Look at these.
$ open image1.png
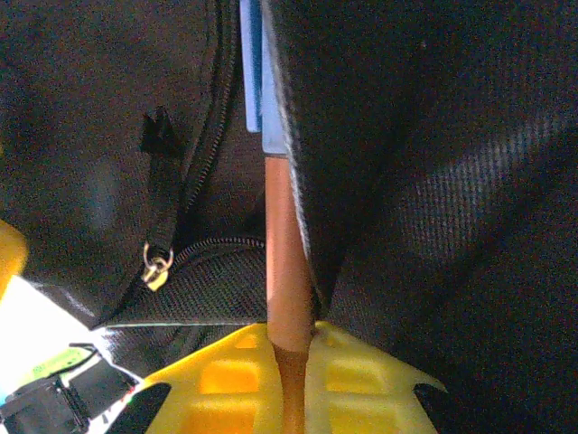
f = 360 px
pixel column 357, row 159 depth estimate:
7.1 cm.
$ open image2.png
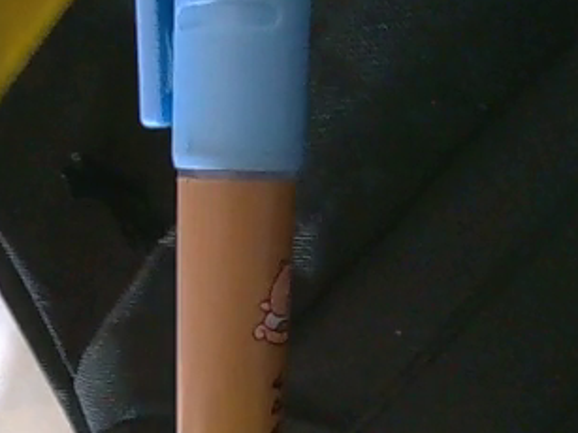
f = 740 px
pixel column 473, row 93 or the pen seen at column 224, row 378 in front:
The pen seen at column 224, row 378.
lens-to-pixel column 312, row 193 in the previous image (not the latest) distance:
6.5 cm.
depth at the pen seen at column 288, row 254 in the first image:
7.2 cm.
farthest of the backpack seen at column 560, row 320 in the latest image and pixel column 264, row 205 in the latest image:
The backpack seen at column 560, row 320 in the latest image.
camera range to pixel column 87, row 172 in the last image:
21.7 cm.
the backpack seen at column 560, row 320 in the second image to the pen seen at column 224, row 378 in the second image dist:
10.4 cm.
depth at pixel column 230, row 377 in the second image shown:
7.0 cm.
